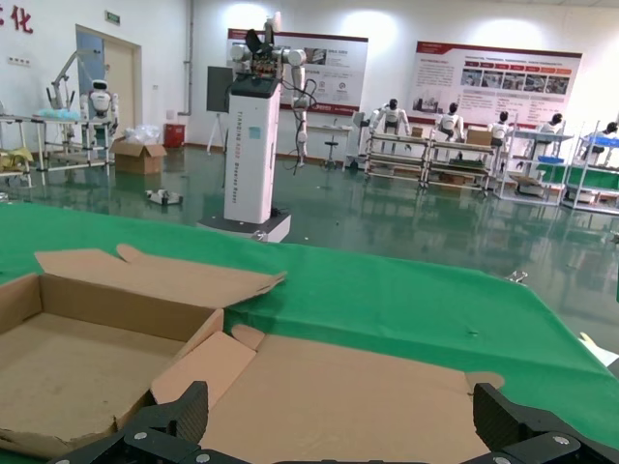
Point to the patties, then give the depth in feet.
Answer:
The camera can't see the patties from here.
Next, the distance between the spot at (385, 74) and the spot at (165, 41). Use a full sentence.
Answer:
Measured in 3D, the distance from the spot at (385, 74) to the spot at (165, 41) is 12.5 ft.
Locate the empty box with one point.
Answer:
(68, 362)
